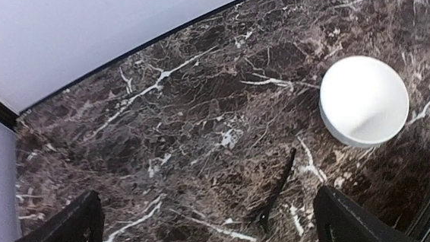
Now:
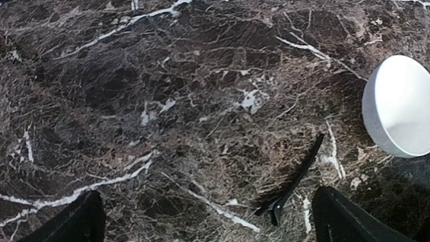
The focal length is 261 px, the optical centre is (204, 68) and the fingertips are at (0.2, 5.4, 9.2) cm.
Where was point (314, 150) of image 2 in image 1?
[290, 164]
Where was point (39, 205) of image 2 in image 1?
out of view
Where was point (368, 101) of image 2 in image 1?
[321, 112]
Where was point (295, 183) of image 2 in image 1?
[276, 195]
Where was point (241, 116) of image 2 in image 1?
[223, 152]
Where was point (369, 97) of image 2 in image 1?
[320, 109]
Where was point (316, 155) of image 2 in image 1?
[293, 168]
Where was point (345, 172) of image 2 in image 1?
[325, 175]
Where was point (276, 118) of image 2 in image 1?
[252, 147]
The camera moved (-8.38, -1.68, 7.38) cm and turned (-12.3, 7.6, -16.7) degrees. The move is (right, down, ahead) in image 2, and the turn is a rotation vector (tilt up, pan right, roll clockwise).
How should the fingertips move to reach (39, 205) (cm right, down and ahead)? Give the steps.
In image 1: out of view, so can't triangulate
Estimated depth ~ 22.2 cm
Right of the camera ~ -18.2 cm
Down from the camera ~ 15.1 cm
From the fingertips = (right, down, depth) - fingertips = (-18.2, 15.1, 22.2) - (0.2, 5.4, 9.2) = (-18.4, 9.7, 13.0) cm
Between the fingers? no
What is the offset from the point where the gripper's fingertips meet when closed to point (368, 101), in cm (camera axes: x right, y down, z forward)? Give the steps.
In image 1: (321, 112)
Lens distortion: too large to triangulate
Estimated depth ~ 23.8 cm
Right of the camera ~ 17.4 cm
Down from the camera ~ 3.5 cm
From the fingertips = (right, down, depth) - fingertips = (17.4, 3.5, 23.8) - (0.2, 5.4, 9.2) = (17.2, -1.9, 14.6) cm
Between the fingers? no
